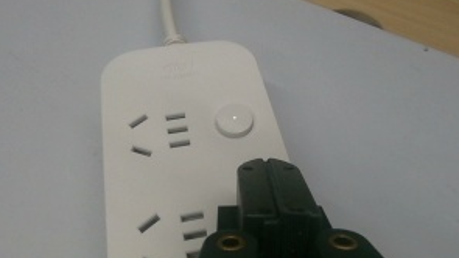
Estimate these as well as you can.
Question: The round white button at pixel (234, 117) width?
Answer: 1.4 centimeters

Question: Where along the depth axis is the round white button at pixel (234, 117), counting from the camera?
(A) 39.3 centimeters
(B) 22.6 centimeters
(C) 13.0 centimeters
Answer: C

